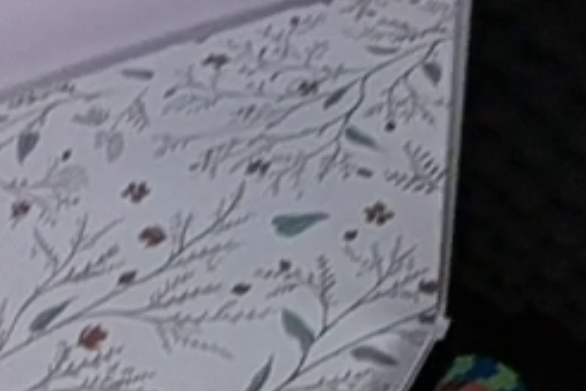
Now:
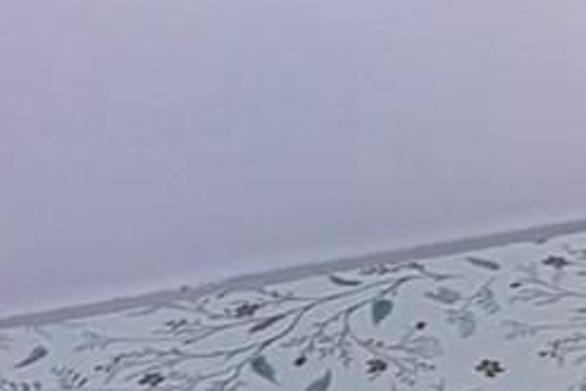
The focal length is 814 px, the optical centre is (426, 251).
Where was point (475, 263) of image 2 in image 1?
[128, 75]
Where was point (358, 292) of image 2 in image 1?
[5, 128]
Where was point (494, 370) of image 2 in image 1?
[140, 194]
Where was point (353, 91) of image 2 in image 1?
out of view
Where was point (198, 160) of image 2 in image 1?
out of view
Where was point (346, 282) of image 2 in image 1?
out of view
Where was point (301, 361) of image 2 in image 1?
out of view
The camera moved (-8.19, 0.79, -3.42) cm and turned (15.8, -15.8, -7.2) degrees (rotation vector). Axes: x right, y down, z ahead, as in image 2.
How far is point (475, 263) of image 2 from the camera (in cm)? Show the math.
Same point in image 1: (128, 75)
Lens distortion: too large to triangulate
Depth ~ 61.9 cm
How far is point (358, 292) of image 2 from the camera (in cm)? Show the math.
Same point in image 1: (5, 128)
Lens distortion: too large to triangulate
Depth ~ 58.1 cm
